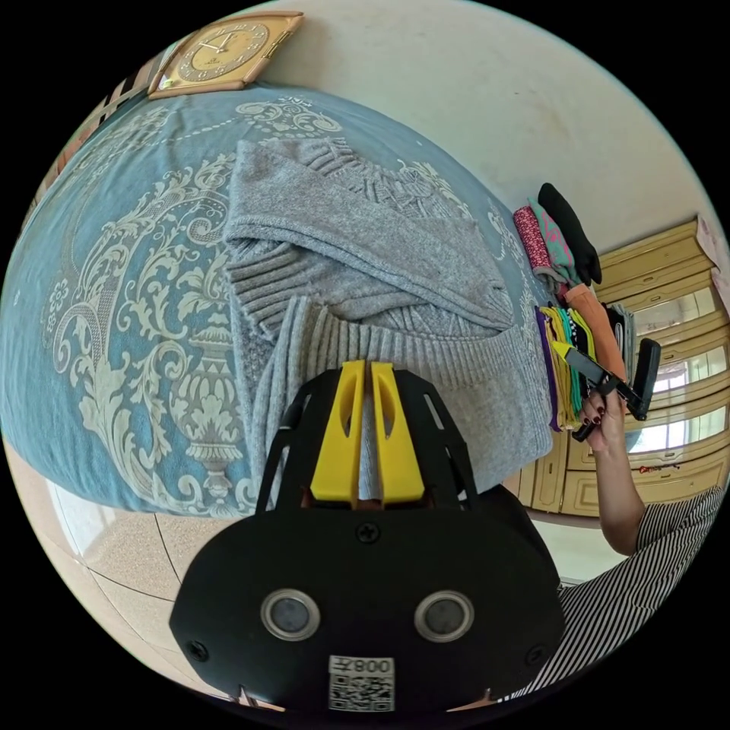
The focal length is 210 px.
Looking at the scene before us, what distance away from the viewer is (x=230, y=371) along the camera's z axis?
168 millimetres

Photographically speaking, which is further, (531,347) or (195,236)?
(531,347)

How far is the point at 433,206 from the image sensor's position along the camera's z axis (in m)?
0.371

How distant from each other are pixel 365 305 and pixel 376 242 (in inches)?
3.79

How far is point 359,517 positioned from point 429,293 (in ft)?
0.887

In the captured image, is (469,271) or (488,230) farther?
(488,230)

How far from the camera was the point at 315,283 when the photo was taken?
19.9 centimetres

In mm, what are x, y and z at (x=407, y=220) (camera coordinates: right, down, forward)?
(63, -235, 284)

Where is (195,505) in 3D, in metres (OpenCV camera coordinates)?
(-0.152, 0.119, 0.127)

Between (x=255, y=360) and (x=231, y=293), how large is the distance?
0.066 meters

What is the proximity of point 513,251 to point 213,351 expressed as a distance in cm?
95.7

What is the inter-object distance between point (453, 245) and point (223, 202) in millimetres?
396

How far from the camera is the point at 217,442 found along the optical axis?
5.86 inches

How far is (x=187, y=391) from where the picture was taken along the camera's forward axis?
14.5cm

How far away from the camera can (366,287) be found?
8.80 inches

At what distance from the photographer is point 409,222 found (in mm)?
286

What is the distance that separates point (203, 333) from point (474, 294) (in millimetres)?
392

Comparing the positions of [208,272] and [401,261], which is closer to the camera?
[208,272]

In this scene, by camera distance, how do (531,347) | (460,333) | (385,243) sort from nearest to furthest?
(385,243) < (460,333) < (531,347)

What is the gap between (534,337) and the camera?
21.62 inches

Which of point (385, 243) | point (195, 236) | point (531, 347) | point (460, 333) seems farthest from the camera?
point (531, 347)

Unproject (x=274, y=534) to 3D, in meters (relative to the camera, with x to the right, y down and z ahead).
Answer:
(-0.025, 0.045, 0.044)

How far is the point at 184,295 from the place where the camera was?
0.503ft
